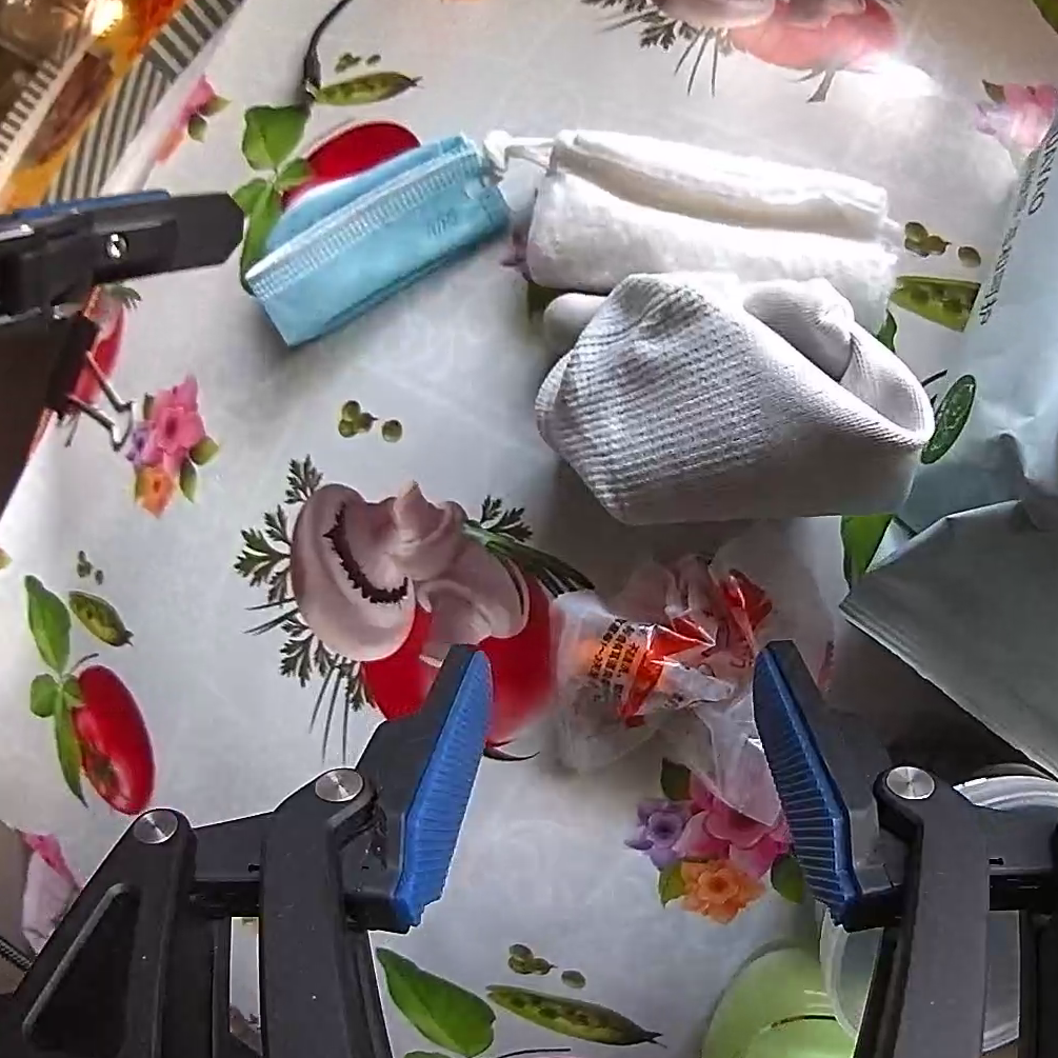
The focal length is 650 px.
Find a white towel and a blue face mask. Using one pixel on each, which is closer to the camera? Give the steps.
White towel: at (703, 400), depth ~ 13.1 cm
Blue face mask: at (358, 239), depth ~ 17.8 cm
Depths: 13.1 < 17.8
Closer: white towel
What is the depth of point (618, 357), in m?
0.141
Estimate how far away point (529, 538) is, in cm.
18.2
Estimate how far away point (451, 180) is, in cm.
17.9
